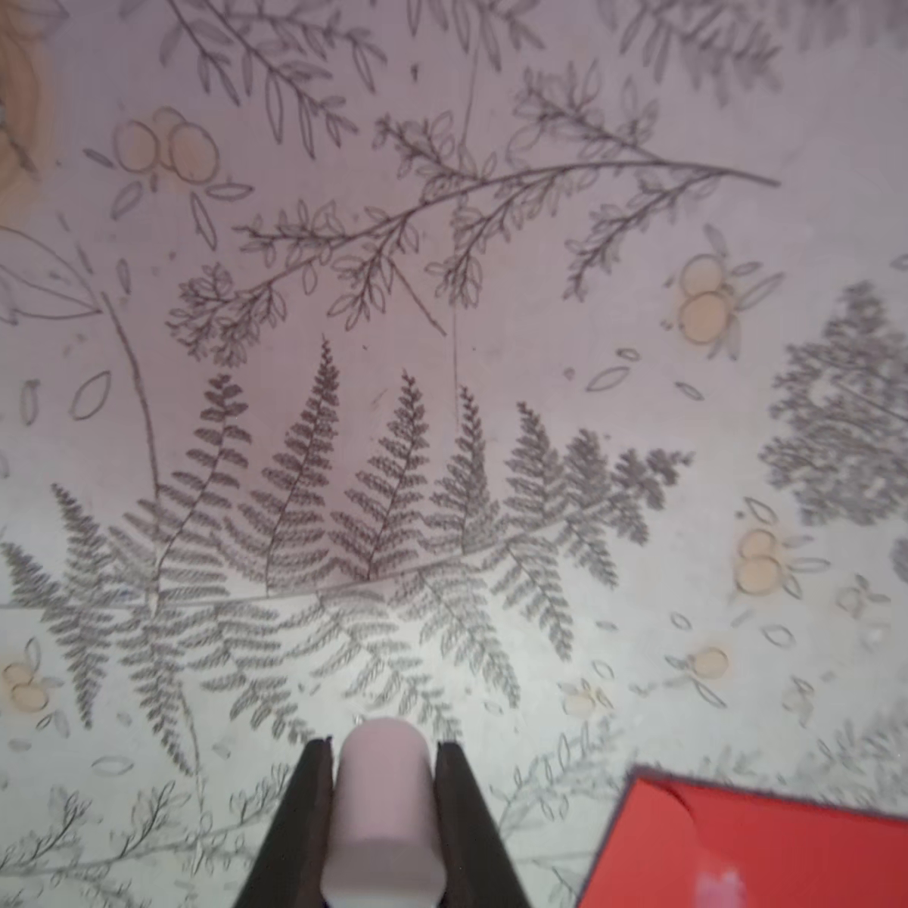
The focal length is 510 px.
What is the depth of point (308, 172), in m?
0.09
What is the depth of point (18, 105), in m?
0.09
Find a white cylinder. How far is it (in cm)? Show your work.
Location: (385, 859)
Opposite edges: (331, 813), (436, 813)
Span in the image = 436 - 331 = 105 px
Actual span ≈ 1.5 cm
Depth = focal length × actual span / span in the image = 510 × 1.5 / 105 = 7.3 cm
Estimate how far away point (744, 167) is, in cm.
9.3
